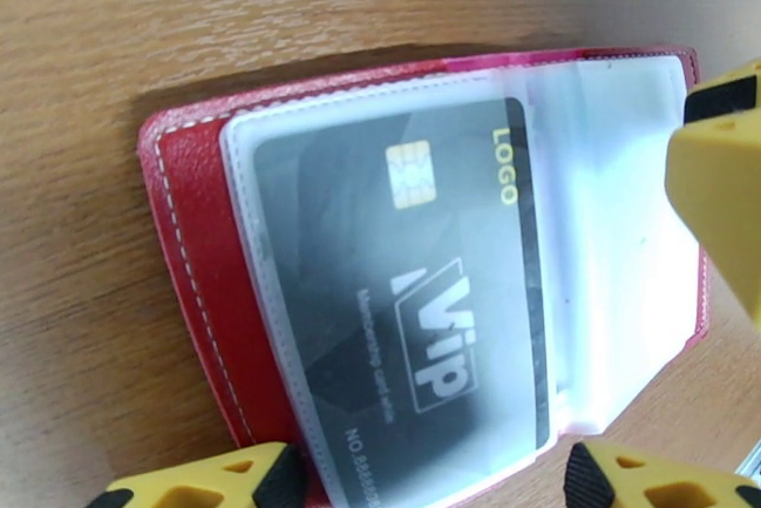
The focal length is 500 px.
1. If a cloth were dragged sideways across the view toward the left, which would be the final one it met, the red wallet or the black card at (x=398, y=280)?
the red wallet
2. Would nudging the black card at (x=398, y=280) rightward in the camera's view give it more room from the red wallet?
yes
